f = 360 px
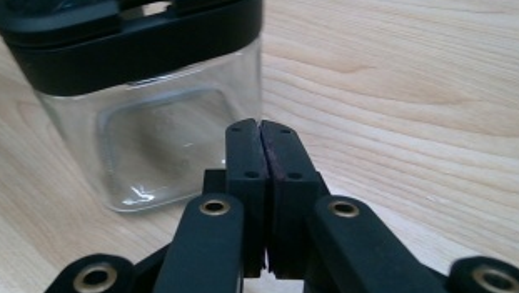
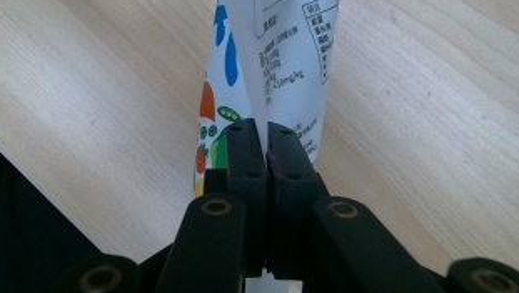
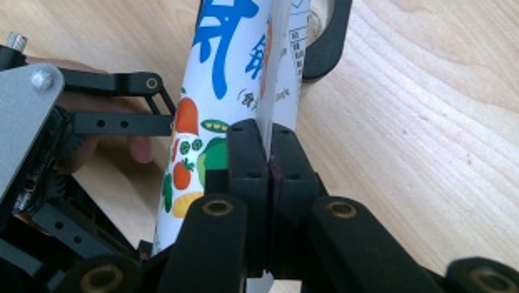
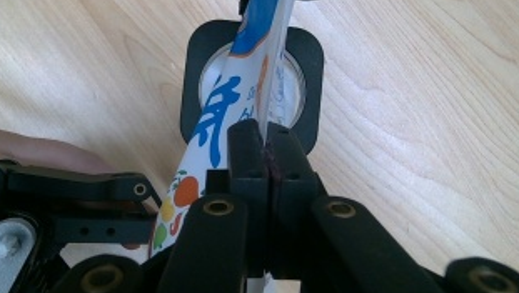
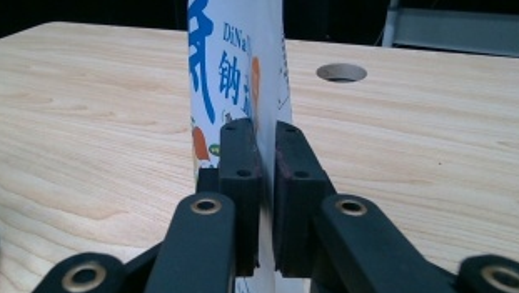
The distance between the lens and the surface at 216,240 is 62 millimeters.
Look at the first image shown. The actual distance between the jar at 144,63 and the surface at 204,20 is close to 21 millimeters.
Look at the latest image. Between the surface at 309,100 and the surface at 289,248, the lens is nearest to the surface at 289,248.
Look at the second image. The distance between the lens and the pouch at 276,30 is 111 millimeters.
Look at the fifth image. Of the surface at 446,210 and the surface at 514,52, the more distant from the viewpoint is the surface at 514,52.
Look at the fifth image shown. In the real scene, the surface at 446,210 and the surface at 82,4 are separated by 1272 millimeters, point to point.
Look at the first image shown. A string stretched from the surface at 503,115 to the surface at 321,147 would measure 90 millimeters.
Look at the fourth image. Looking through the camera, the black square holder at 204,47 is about 190 millimeters away.
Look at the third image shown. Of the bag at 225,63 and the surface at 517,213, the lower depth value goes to the bag at 225,63.
